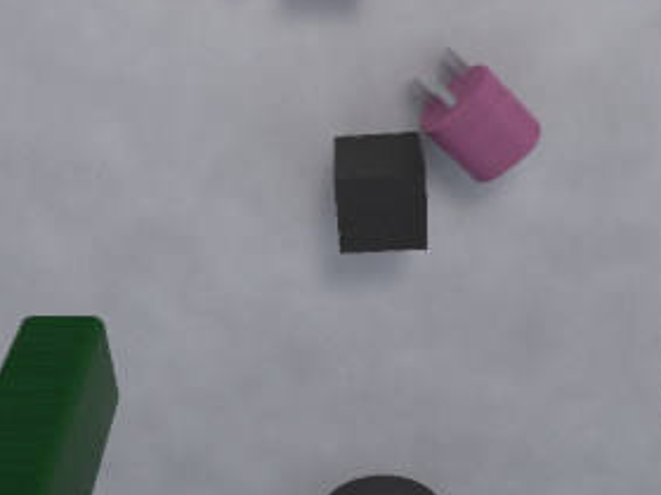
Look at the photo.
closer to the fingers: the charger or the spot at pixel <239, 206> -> The charger.
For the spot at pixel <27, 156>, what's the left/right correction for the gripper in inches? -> 6.6 inches to the left.
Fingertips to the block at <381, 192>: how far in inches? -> 10.5 inches.
